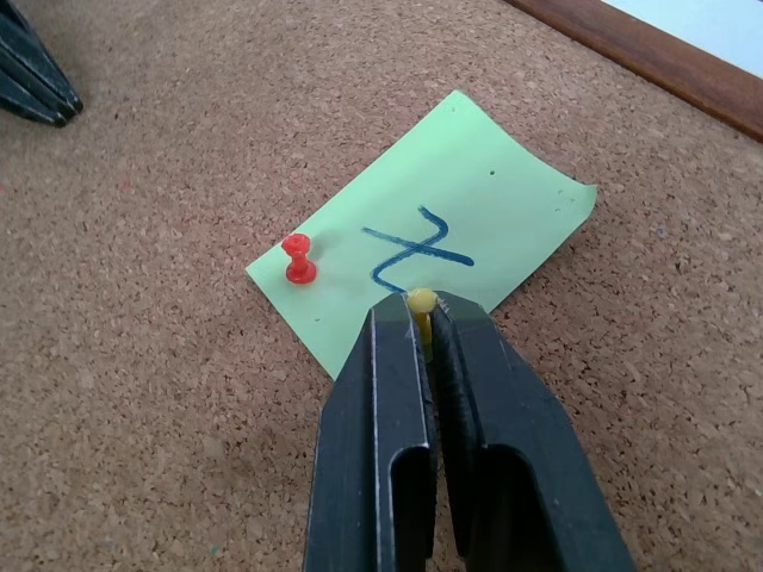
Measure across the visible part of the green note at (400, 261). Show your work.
Physical size ≈ 7.8 cm
Edges: (304, 344), (528, 153)
Size in pixels = √((528 - 304)² + (344 - 153)²) = 294 px
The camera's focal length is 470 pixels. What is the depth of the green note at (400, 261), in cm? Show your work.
Distance = focal length · physical size / size in pixels = 470 · 7.8 / 294 = 12.5 cm
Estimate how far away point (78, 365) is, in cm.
11.6
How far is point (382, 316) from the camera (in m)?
0.085
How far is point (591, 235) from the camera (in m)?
0.114
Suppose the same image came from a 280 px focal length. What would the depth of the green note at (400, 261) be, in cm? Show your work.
Distance = focal length · physical size / size in pixels = 280 · 7.8 / 294 = 7.4 cm
